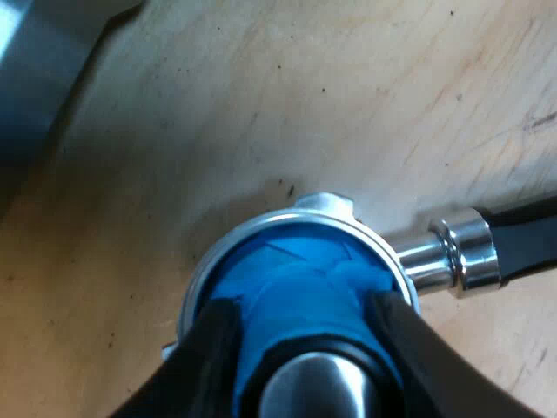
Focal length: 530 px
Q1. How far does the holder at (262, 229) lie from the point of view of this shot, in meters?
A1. Around 0.129 m

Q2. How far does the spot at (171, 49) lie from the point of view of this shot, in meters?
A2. Around 0.160 m

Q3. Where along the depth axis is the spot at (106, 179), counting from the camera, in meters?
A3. Around 0.160 m

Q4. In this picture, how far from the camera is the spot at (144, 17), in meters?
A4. Around 0.159 m

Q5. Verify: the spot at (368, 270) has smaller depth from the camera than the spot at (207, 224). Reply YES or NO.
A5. YES

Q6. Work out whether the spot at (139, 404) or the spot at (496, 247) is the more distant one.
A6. The spot at (496, 247)

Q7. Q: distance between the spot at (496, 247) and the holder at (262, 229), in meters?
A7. Around 0.069 m

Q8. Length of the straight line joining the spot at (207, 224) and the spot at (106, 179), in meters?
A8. Around 0.033 m

